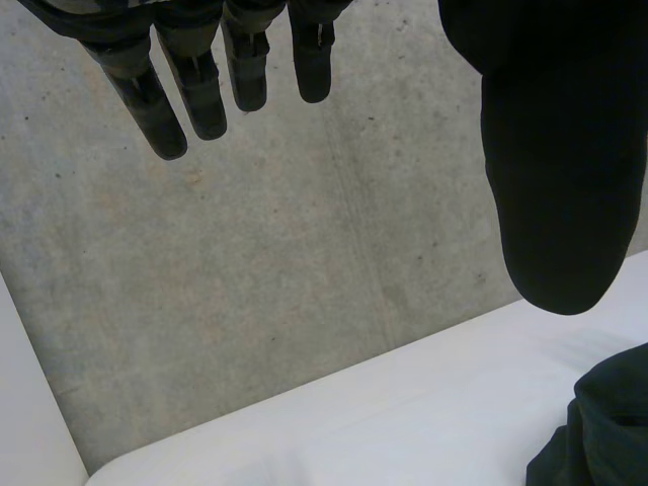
Which is nearer to the camera, would you say: the point at (472,390) or the point at (265,113)? Answer in JSON.
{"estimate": "point at (472,390)"}
Is the point at (291,397) in excess of 1200 millimeters from the lens? Answer in JSON.
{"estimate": false}
From this vantage point, how far off is the point at (75,208) in millimetres? Answer in JSON.
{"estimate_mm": 619}
I'd like to know how much farther the point at (419,241) is than the point at (71,97) from where the camera is. Measure in millimetres. Answer in JSON.
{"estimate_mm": 144}
I want to know how far the point at (277,53) is from the camera. Measure in millimetres. Answer in JSON.
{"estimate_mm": 660}
need distance the point at (71,97) to the point at (75,208)
Measure in millimetres. Answer in JSON.
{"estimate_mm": 169}
